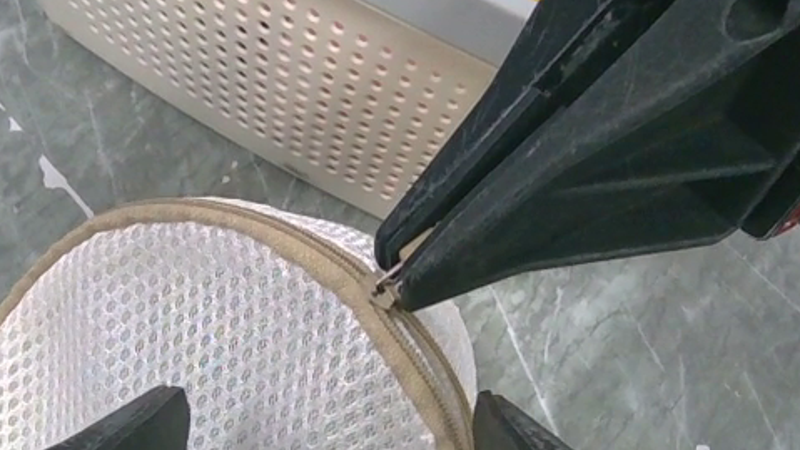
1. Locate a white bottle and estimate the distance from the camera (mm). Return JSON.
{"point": null, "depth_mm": null}
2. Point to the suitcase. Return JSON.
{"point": null}
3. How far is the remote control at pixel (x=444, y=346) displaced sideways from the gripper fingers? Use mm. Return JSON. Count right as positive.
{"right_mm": null}
